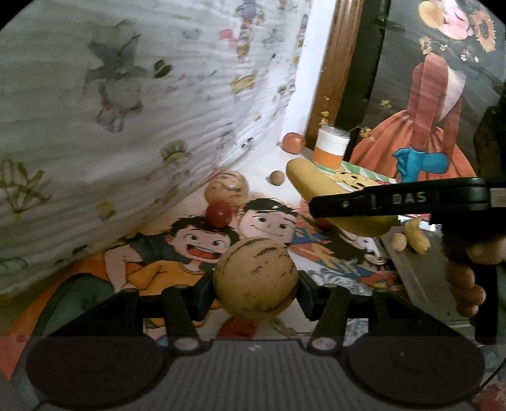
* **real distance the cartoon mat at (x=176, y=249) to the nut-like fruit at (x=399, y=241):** 12 inches
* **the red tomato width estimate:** 1 inch
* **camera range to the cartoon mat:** 8 inches
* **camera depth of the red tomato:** 10 inches
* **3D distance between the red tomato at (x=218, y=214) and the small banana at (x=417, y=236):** 12 inches
